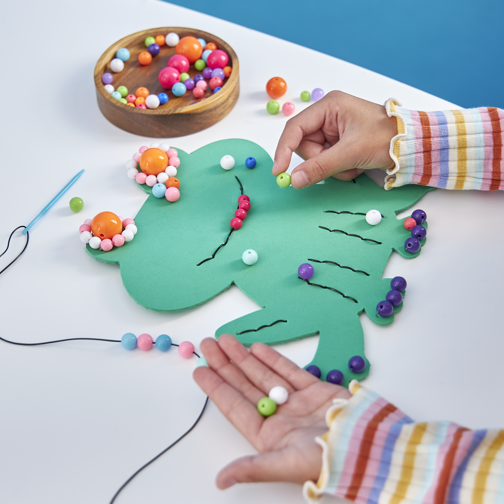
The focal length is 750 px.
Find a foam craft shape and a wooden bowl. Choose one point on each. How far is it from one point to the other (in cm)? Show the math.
Foam craft shape: pixel (275, 247), depth ≈ 62.2 cm
Wooden bowl: pixel (147, 78), depth ≈ 75.4 cm
Offset across the image ≈ 21.0 cm
Depth offset = 75.4 − 62.2 = 13.2 cm
Distance = √(offset across the image² + depth offset²) = √(21.0² + 13.2²) = 24.8 cm
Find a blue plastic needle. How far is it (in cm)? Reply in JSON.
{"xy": [52, 202], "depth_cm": 66.7}
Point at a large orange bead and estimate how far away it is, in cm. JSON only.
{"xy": [106, 225], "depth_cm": 62.3}
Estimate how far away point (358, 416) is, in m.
0.501
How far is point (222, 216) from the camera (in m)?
0.650
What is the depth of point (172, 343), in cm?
57.1
